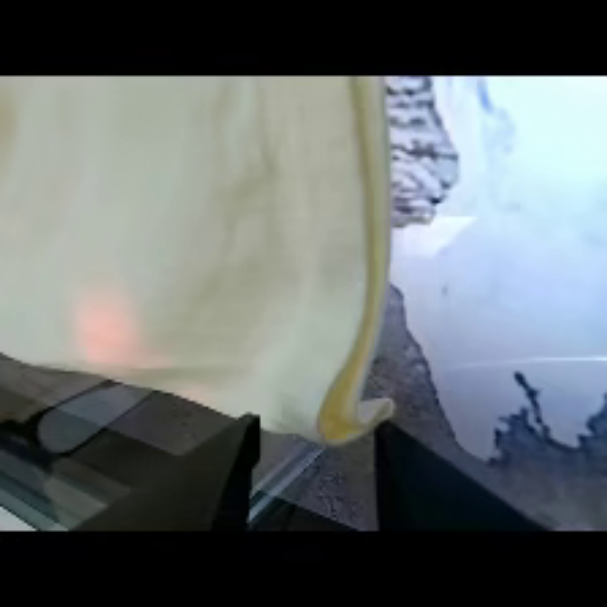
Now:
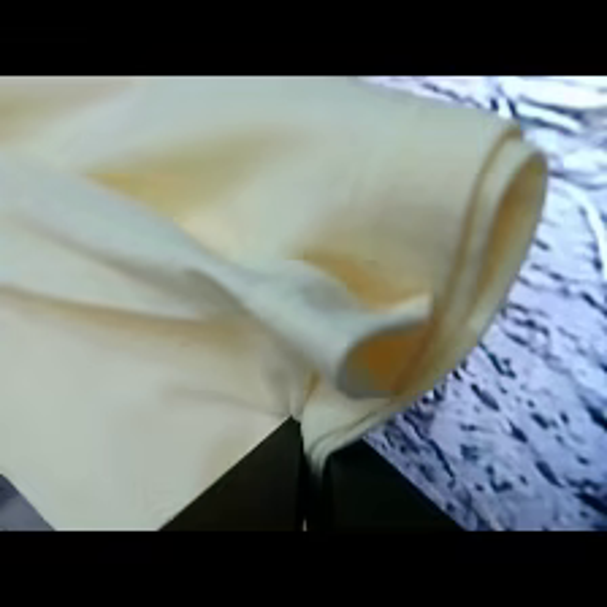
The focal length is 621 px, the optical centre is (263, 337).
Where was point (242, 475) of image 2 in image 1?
on the gripper
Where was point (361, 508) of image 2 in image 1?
on the gripper
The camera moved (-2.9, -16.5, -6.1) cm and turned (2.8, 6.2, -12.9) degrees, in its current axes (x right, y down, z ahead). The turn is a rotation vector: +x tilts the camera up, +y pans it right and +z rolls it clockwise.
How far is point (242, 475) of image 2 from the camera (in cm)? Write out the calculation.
Match in image 1: it moves with the camera, so can't triangulate
Depth ~ 12.4 cm
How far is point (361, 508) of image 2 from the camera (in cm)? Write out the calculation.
Match in image 1: it moves with the camera, so can't triangulate
Depth ~ 11.1 cm
